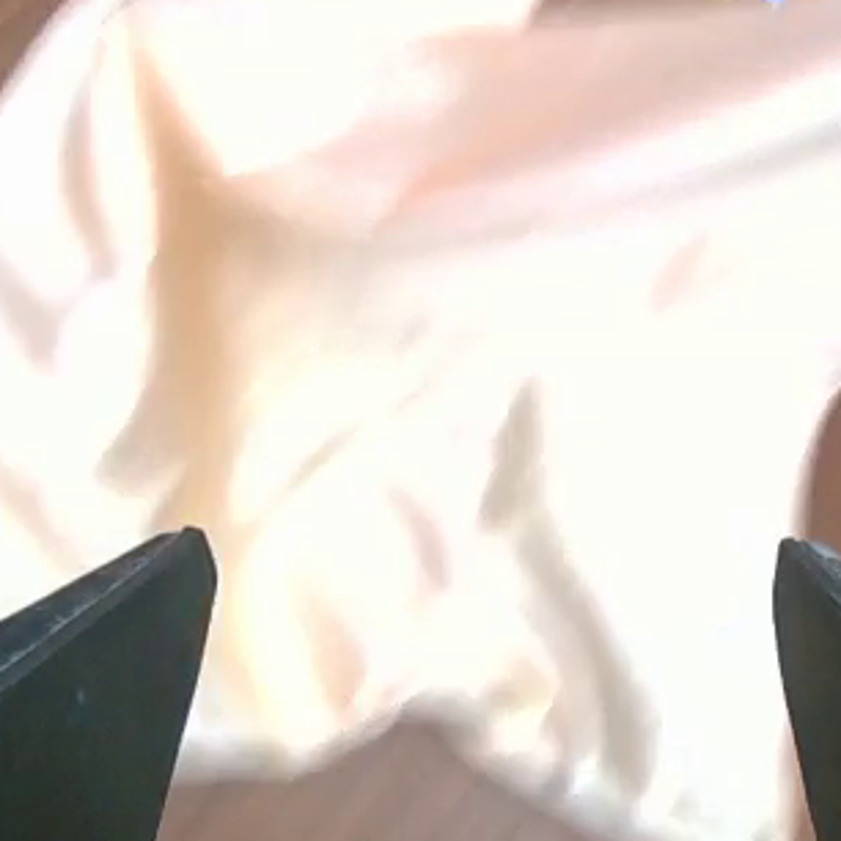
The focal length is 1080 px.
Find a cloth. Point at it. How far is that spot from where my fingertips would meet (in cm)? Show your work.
Where the fingertips would meet: at (489, 562), depth ≈ 14.8 cm
Cloth: at (350, 259), depth ≈ 39.4 cm
Ahead = object depth − fingertip depth = 39.4 − 14.8 = 24.6 cm
Right of the fingertips ≈ -6.5 cm
Down from the fingertips ≈ -7.1 cm
Total distance = √(ahead² + right² + down²) = √(24.6² + (-6.5)² + (-7.1)²) = 26.4 cm
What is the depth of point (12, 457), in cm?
33.8
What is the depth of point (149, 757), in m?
0.124
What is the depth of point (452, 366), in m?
0.396
